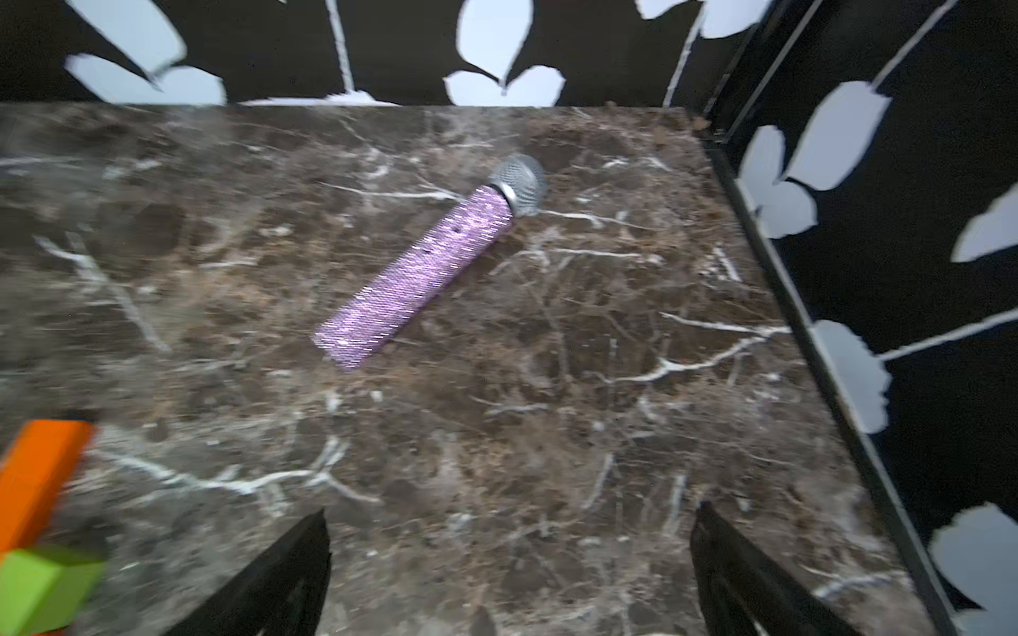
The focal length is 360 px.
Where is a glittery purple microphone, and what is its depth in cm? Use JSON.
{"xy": [418, 275], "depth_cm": 26.7}
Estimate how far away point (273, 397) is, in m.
0.253
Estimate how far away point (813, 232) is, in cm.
37.0
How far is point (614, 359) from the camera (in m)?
0.292
